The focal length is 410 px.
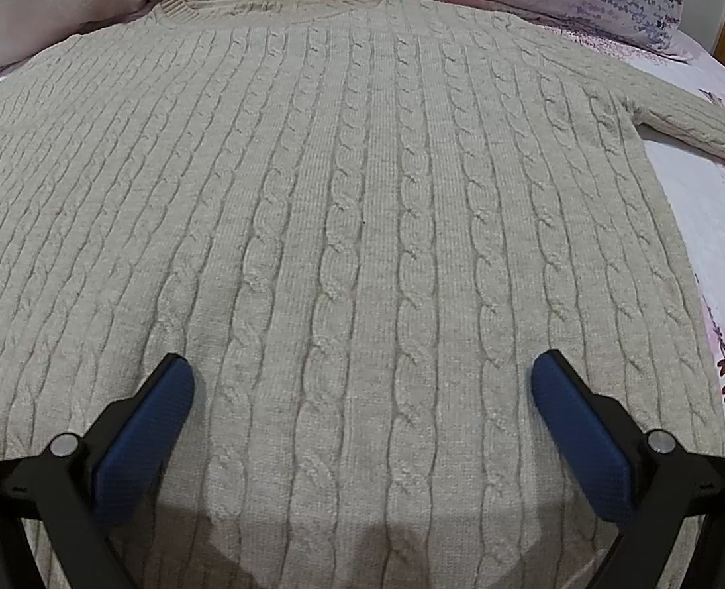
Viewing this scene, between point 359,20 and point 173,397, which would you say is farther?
point 359,20

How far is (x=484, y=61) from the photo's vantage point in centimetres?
21.0

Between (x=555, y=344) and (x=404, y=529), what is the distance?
7.3 centimetres

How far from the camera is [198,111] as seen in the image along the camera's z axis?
186 millimetres

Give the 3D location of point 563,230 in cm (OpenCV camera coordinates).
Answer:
(7.9, -2.4, 14.6)

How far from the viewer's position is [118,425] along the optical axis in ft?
0.257

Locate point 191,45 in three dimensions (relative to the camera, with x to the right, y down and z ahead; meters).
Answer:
(-0.127, -0.177, 0.237)

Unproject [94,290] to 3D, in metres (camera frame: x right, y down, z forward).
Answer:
(-0.100, 0.001, 0.129)

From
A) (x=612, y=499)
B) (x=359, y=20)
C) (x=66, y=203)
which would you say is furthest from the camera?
(x=359, y=20)

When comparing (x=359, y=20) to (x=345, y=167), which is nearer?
(x=345, y=167)

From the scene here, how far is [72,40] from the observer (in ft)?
0.925

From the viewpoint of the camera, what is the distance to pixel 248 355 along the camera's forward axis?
0.391 feet

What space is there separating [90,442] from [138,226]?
10.1cm

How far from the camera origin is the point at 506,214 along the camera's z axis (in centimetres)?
14.9

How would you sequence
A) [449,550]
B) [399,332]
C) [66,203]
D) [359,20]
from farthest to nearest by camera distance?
[359,20] > [66,203] > [399,332] > [449,550]

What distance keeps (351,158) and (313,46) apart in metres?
0.116

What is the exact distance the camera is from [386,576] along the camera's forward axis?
88mm

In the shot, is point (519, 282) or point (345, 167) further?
point (345, 167)

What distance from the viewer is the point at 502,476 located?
0.334 ft

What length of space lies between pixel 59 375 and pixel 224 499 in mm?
74

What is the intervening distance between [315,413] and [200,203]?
0.311 feet

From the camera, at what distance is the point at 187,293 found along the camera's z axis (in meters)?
0.129

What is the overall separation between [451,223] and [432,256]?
1.7 centimetres
